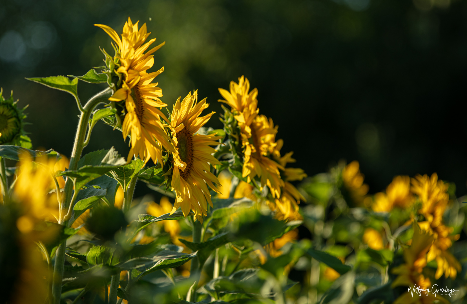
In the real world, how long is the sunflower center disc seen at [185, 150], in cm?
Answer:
7.5 centimetres.
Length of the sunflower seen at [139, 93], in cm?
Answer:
17.7 centimetres.
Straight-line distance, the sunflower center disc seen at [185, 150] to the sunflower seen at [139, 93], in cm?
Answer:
13.1 centimetres.
